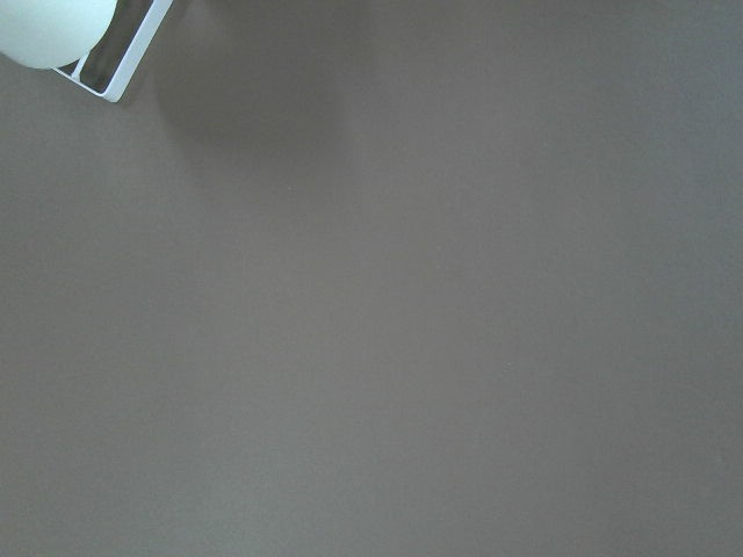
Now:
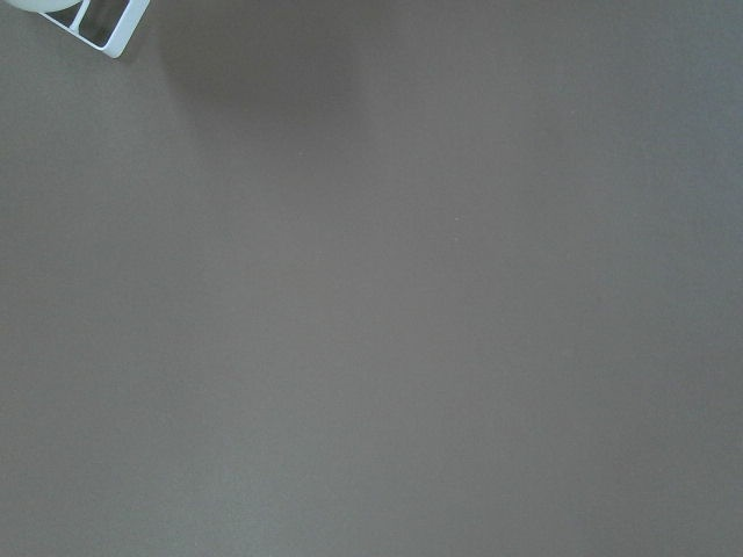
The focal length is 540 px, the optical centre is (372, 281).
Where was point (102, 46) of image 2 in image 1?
[102, 93]
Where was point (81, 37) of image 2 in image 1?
[82, 84]
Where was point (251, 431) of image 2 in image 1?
[249, 455]
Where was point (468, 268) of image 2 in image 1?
[453, 294]
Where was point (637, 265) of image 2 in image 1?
[614, 287]
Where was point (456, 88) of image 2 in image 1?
[436, 124]
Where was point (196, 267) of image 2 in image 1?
[194, 299]
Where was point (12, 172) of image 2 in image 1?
[17, 212]
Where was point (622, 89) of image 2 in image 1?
[593, 122]
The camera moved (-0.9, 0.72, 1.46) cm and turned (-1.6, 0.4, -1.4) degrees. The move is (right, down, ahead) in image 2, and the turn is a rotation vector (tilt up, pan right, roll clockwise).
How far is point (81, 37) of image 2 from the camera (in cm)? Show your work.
Same point in image 1: (82, 84)
Lens distortion: small
Without the rotation = (82, 84) rotated by (1.6, -0.4, 1.4) degrees = (79, 59)
Shift in y = 59 - 37 = 22 px
Pixels from centre = 59 - 281 = -222 px
Depth = (focal length * move down - pixels from centre * move ahead) / shift = (540 * 0.72 - (-222) * 1.46) / 22 = (388.8 - (-324.12)) / 22 = 712.92 / 22 = 32.4 cm
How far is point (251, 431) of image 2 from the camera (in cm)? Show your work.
Same point in image 1: (249, 455)
Lens distortion: small
Without the rotation = (249, 455) rotated by (1.6, -0.4, 1.4) degrees = (242, 436)
Shift in x = 242 - 251 = -9 px, too small to triangulate
Estimated depth: about 33.0 cm
